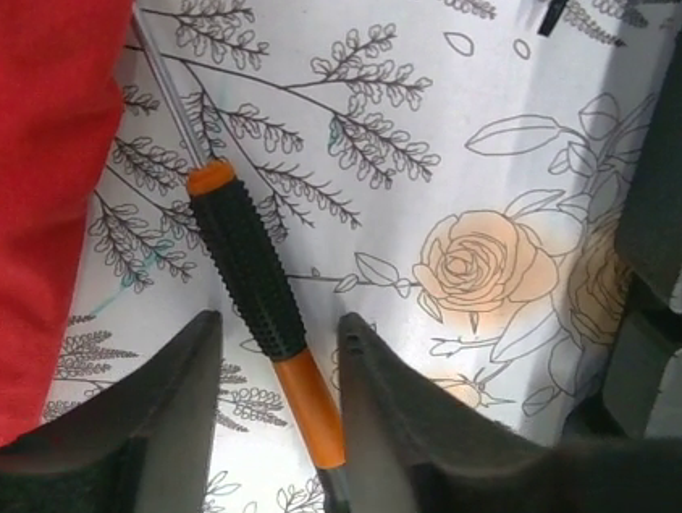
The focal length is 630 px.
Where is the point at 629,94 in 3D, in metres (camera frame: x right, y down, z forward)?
(0.061, -0.034, 0.137)

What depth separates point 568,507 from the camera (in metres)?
0.034

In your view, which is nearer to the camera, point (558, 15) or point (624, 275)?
point (558, 15)

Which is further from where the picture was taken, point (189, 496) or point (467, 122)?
point (467, 122)

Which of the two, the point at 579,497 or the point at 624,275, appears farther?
the point at 624,275

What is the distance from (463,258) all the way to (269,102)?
57mm

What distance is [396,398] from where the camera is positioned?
0.312 feet

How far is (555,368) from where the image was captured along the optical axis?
16.2 cm

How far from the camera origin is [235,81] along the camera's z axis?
0.127 meters

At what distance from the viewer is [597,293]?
0.510ft

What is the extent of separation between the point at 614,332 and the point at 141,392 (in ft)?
0.387

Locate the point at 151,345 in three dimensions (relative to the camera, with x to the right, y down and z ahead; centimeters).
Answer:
(-4.6, 2.1, 14.8)

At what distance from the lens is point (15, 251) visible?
0.120 meters

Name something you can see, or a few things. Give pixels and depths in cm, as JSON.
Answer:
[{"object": "loose screwdriver", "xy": [248, 256], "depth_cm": 13.2}]

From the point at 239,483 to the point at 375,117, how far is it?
4.01 inches

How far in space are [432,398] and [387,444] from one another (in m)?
0.018

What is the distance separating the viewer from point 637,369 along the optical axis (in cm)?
13.2

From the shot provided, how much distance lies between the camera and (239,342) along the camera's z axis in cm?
15.1
